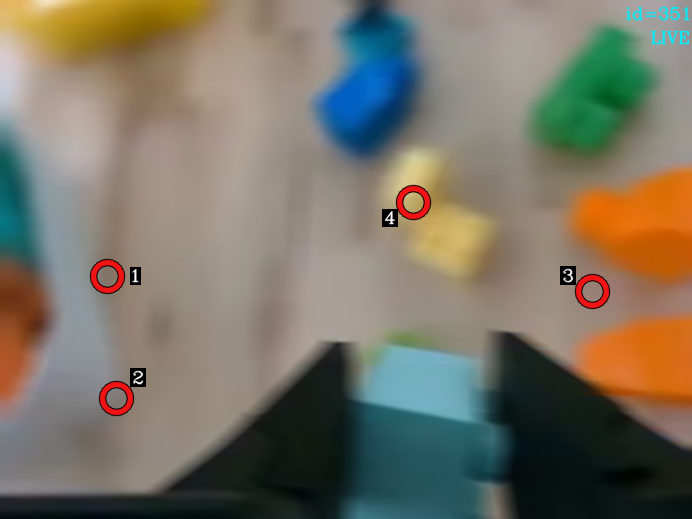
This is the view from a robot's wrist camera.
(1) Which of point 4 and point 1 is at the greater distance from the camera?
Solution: point 1
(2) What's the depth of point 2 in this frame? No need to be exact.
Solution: ~352 millimetres
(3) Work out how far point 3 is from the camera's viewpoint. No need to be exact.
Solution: ~309 millimetres
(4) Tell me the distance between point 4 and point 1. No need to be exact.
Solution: ~198 millimetres
